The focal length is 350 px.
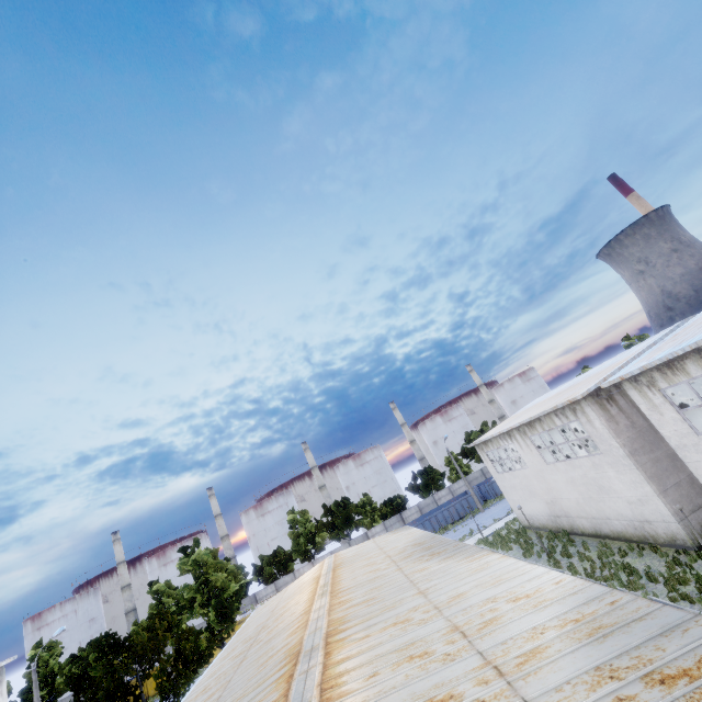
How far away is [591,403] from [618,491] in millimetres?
5163

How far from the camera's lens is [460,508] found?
47.5 meters

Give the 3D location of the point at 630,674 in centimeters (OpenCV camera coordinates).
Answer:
(376, 435, 473)

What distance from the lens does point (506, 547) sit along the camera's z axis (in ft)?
90.5

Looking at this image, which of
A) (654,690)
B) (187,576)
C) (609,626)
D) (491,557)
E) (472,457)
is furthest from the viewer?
(187,576)

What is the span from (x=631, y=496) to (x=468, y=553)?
36.0 ft

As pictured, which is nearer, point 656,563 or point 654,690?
point 654,690

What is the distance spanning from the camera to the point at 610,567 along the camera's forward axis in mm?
18016

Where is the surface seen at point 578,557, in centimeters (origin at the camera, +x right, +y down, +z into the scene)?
(1339, 1217, 2066)

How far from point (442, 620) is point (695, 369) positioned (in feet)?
41.9

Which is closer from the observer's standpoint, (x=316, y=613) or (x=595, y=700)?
(x=595, y=700)

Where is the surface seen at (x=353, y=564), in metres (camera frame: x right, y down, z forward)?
(0.16, 12.28, 20.20)

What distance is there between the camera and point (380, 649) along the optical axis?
323 inches

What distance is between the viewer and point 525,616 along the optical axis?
7219mm

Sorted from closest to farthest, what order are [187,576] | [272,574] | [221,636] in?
[221,636] → [272,574] → [187,576]

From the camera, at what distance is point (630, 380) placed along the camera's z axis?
15555mm

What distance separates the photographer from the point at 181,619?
163 feet

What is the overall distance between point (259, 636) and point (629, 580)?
16854mm

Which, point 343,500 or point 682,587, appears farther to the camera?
point 343,500

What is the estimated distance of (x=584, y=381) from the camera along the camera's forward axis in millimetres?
22781

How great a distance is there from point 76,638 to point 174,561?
22.5m

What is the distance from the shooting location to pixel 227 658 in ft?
52.6

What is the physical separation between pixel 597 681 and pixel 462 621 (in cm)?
377
